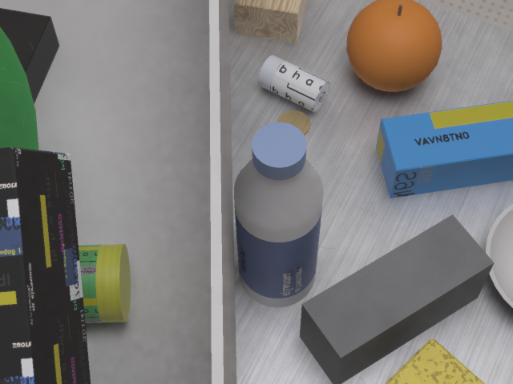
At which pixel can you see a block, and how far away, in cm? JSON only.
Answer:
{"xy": [393, 299], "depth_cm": 56.7}

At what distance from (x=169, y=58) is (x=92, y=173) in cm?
12.0

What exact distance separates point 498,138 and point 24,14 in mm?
371

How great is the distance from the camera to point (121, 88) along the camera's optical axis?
71.8 cm

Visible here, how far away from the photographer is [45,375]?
31.2 cm

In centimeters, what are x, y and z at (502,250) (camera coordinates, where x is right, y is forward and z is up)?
(17.0, 63.2, -4.1)

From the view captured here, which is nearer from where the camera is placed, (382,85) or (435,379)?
(435,379)

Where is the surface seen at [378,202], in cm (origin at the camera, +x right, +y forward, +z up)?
(8.9, 66.5, -0.8)

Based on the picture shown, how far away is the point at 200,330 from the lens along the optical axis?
2.010 feet

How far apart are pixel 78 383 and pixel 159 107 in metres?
0.393

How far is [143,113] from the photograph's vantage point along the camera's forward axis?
0.706 metres

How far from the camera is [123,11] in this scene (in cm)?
76.0

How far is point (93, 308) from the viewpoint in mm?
581

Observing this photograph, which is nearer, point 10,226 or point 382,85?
point 10,226

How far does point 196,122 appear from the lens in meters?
0.700

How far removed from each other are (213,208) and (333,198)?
0.268 metres

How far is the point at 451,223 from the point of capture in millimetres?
594

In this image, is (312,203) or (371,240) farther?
(371,240)
